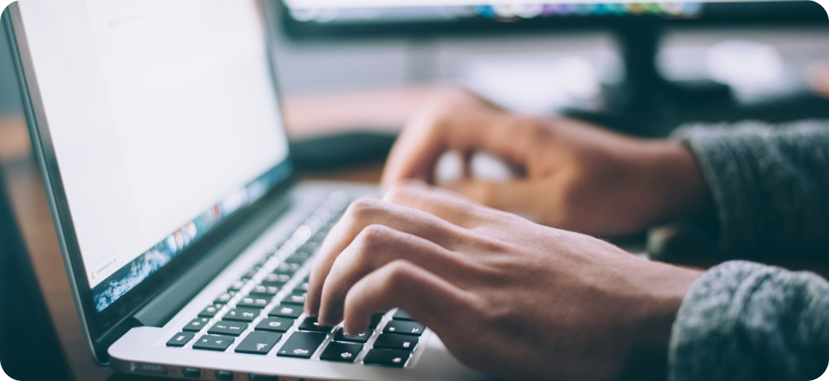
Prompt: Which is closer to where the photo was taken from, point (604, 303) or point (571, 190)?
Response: Point (604, 303)

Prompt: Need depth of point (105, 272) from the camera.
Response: Around 287 millimeters

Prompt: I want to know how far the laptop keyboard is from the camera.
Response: Around 307 millimeters

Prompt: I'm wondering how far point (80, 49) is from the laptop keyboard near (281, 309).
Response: Around 139 millimeters

